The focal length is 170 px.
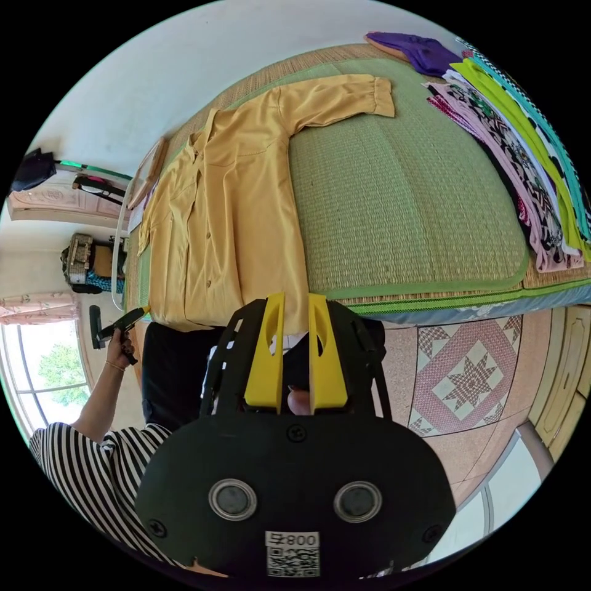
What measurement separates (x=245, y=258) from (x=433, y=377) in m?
0.86

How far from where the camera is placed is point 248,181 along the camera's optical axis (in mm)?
274

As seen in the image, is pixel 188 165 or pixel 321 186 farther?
pixel 188 165

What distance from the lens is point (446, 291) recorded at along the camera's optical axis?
15.9 cm

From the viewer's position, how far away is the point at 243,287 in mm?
277

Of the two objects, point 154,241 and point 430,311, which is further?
point 154,241

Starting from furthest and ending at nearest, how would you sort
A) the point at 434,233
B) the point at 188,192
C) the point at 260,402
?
the point at 188,192 → the point at 434,233 → the point at 260,402

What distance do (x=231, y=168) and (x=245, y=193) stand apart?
82mm

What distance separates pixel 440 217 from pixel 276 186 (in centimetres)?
24.4

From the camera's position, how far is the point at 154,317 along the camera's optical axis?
0.42m

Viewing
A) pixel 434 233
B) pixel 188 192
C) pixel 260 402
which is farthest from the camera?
pixel 188 192

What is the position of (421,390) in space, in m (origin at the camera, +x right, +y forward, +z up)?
(0.565, 0.609, -0.409)

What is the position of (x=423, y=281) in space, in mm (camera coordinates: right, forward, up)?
(147, 170, 23)

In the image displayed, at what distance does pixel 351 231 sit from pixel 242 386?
0.21 m

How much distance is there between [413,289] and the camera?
0.17 metres

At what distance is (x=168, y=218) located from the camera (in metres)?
0.40

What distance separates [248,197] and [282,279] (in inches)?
6.90

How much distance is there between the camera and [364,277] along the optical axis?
0.663 feet

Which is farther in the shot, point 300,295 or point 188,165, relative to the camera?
point 188,165

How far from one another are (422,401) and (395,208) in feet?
2.81

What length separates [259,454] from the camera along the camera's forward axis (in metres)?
0.04

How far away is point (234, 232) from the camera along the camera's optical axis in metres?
0.28

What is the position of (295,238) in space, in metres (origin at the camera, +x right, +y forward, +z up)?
(-0.004, 0.230, 0.087)
